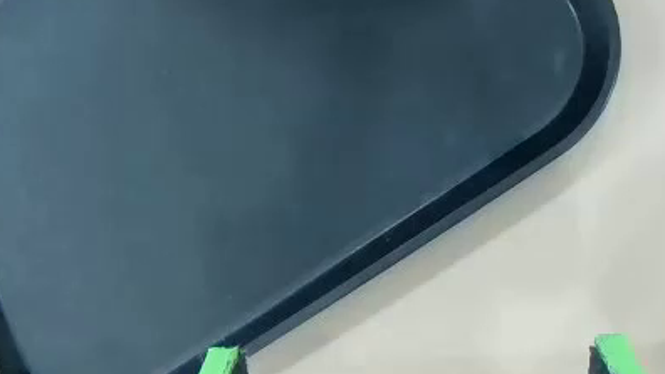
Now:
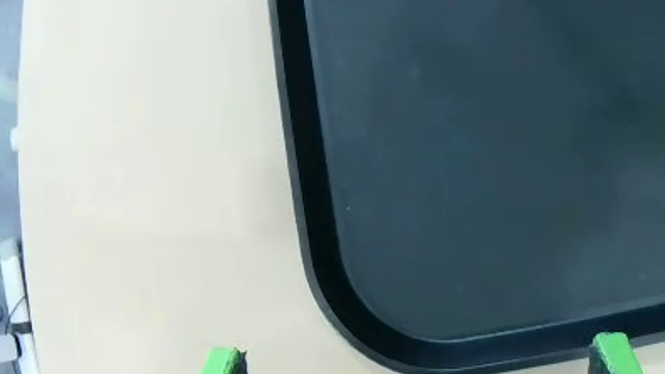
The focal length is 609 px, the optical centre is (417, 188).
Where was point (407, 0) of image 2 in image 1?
[7, 140]
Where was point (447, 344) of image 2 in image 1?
out of view
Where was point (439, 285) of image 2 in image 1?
[87, 363]
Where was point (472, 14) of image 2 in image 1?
[46, 129]
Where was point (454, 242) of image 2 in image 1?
[84, 323]
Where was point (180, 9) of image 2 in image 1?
out of view
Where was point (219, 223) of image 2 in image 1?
out of view
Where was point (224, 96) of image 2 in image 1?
out of view
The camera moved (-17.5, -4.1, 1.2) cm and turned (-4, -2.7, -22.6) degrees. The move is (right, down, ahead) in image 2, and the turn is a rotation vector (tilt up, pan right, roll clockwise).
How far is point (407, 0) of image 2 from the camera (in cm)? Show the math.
In image 1: (7, 140)
Lens distortion: too large to triangulate
Estimated depth: about 27.1 cm
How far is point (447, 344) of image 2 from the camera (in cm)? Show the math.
In image 1: out of view, so can't triangulate
Estimated depth: about 25.4 cm
